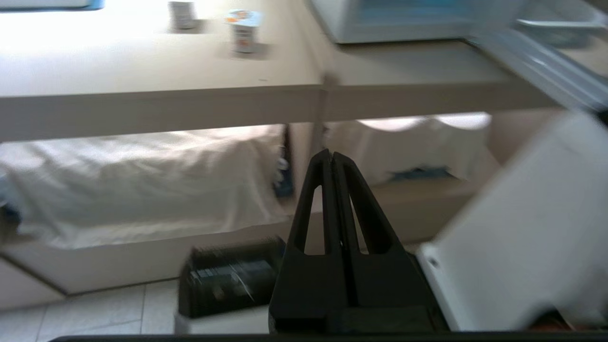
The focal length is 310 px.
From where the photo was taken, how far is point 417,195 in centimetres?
109.0

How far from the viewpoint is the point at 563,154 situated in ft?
0.84

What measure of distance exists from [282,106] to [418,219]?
2.761 feet

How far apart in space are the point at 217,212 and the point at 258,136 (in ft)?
0.86

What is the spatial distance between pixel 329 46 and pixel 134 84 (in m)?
0.40

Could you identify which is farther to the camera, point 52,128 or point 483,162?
point 483,162

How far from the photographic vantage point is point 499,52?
0.68 metres

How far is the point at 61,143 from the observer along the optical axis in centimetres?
80.5

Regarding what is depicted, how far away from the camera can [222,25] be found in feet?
2.26

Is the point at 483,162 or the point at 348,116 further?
the point at 483,162

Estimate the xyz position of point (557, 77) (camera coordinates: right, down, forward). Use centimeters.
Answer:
(49.4, -18.8, 59.7)

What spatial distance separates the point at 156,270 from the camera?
110.9cm

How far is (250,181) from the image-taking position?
2.949ft

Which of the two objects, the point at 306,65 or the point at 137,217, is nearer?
the point at 306,65

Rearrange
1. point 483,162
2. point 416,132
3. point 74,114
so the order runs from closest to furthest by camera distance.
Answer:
point 74,114
point 416,132
point 483,162

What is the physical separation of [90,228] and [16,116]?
0.46 metres

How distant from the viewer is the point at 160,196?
88.1 cm

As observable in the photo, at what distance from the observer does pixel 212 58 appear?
602 millimetres

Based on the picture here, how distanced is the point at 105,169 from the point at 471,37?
99.6 centimetres

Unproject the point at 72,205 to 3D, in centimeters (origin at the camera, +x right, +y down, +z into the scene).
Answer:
(-64.0, 8.7, 84.3)

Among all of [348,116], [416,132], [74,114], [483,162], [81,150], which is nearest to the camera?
[74,114]

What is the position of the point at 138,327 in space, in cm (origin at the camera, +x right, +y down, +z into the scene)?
(-59.7, 55.6, 110.1)

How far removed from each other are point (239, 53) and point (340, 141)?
47.6 cm
